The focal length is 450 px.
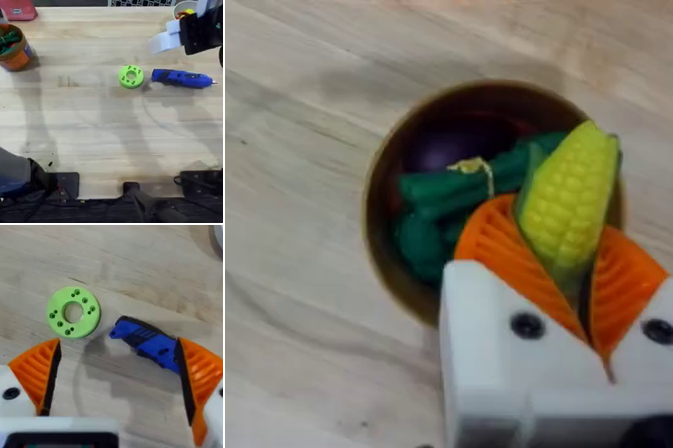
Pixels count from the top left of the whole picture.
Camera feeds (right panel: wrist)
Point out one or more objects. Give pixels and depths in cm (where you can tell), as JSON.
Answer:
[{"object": "vegetable", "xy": [570, 186]}, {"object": "bucket", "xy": [383, 186], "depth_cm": 27.5}]

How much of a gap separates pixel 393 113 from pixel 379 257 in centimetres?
13.3

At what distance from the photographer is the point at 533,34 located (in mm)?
348

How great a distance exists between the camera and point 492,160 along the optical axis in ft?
0.907

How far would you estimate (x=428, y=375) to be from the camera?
1.131 feet

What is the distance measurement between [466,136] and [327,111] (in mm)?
123

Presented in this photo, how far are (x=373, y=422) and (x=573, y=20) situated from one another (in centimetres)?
34.3

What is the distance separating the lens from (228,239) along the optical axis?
0.345 meters

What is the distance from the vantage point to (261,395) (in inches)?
13.38

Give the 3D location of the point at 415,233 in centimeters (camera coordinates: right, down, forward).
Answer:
(-2.1, 0.6, 27.7)

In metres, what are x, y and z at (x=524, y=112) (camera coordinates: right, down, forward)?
(0.047, -0.070, 0.290)

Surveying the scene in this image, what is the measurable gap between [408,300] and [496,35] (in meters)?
0.216

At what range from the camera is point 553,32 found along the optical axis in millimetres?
349

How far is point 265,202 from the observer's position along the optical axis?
348 mm

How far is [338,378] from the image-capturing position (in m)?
0.342
